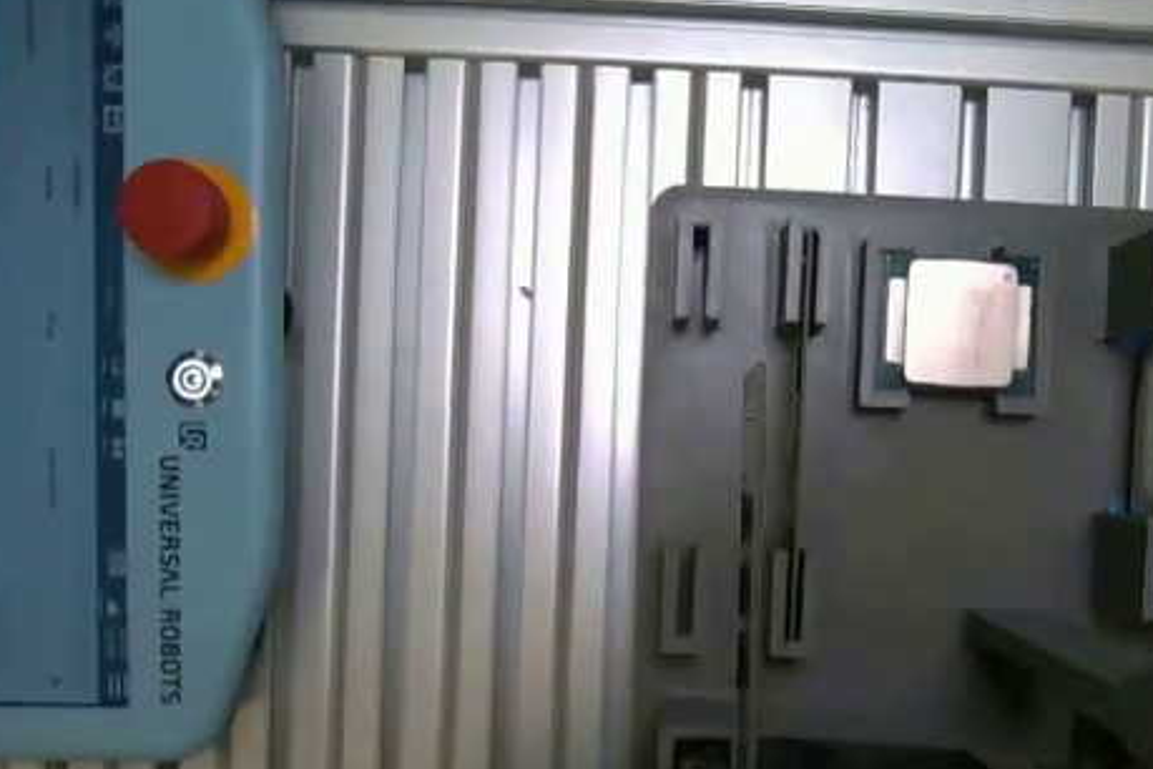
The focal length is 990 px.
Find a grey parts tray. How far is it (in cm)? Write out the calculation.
Location: (913, 511)
Endpoints: (638, 490), (1099, 512)
Size in the image = √((1099 - 638)² + (512 - 490)²) = 462 px
Actual size ≈ 16.4 cm
Distance from the camera = focal length × actual size / size in the image = 990 × 16.4 / 462 = 35.1 cm
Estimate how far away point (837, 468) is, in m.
0.35
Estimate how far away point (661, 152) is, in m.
0.35
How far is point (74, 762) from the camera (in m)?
0.35
